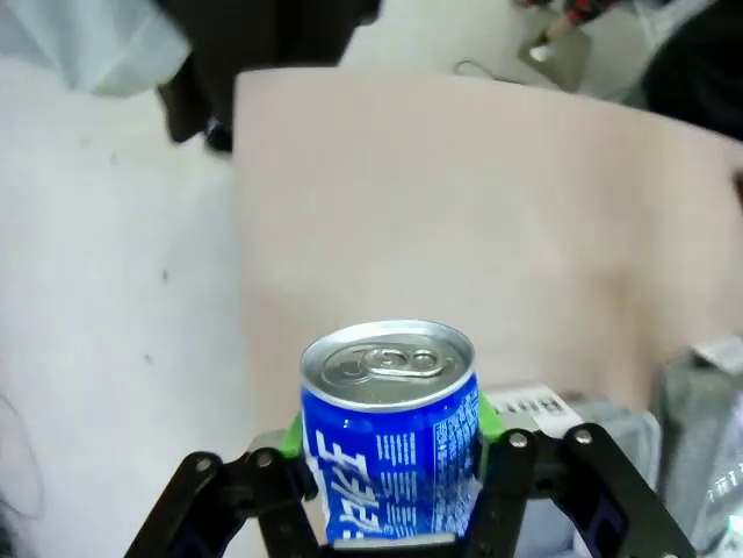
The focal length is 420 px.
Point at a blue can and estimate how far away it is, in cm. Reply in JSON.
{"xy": [390, 386], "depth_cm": 11.0}
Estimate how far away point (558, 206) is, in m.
0.38
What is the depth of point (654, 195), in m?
0.41
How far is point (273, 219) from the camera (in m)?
0.33
